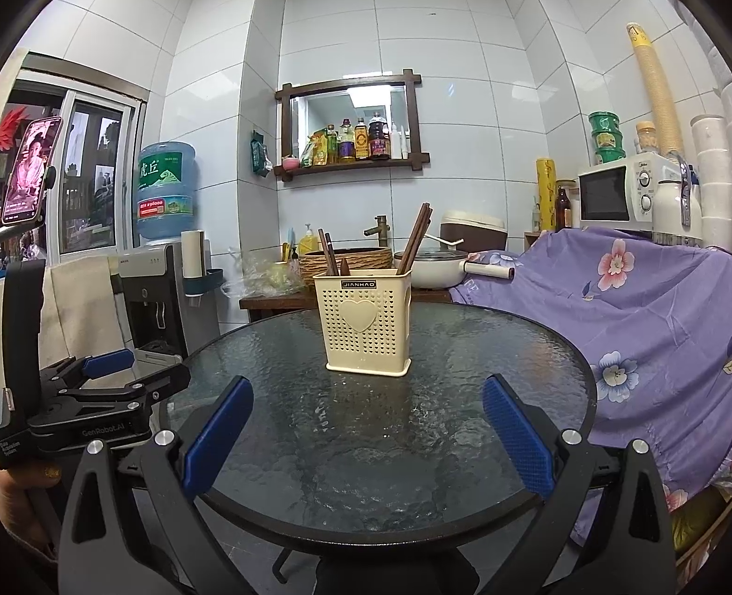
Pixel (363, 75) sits 47 in from the camera.
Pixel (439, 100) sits 47 in from the camera.
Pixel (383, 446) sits 11 in from the camera.
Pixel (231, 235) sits 42 in from the camera.
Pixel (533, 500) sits 7 in from the camera.
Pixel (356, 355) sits 17 in from the camera.
